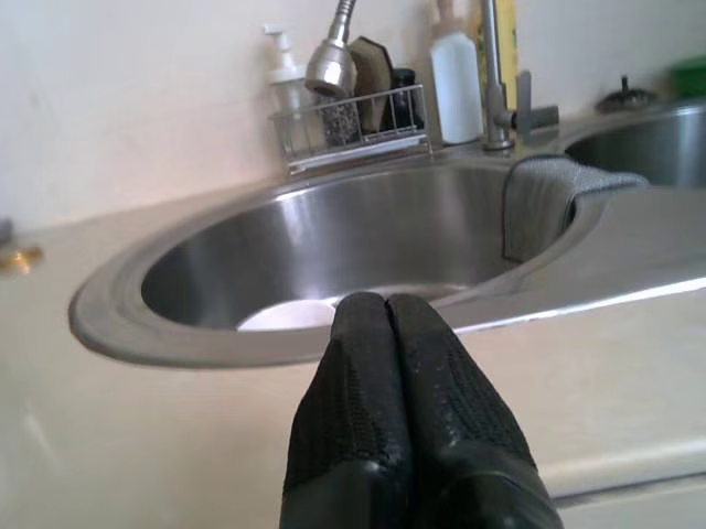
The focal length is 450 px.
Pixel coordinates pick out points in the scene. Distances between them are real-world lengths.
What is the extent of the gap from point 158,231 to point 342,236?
216 millimetres

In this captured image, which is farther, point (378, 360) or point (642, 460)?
point (642, 460)

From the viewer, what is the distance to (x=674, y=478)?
0.118 meters

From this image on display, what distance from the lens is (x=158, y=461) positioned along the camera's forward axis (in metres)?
0.154

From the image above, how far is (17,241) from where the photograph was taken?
614mm

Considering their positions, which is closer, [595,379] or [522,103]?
[595,379]

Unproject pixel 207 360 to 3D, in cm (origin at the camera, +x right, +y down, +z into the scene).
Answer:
(-6.9, 4.5, 20.9)

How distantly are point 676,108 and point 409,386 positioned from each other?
672 mm

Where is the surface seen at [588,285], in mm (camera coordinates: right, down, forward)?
(105, 10, 202)

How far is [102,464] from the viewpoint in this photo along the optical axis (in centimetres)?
15.9

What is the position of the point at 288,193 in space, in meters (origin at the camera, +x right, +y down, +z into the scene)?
(-0.084, -0.089, 0.560)

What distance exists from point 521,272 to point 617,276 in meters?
0.046

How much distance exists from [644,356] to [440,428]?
124 millimetres

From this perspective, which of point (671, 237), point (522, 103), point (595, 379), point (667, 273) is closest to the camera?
point (595, 379)

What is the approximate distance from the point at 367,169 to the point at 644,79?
1.404 ft

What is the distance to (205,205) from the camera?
1.871 ft

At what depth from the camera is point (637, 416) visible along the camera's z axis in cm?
12.9

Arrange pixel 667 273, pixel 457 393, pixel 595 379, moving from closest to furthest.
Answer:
pixel 457 393
pixel 595 379
pixel 667 273

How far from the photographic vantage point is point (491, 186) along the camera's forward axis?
486 mm

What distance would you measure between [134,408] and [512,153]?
1.520 feet

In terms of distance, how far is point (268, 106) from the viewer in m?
0.622

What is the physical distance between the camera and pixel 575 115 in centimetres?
63.4
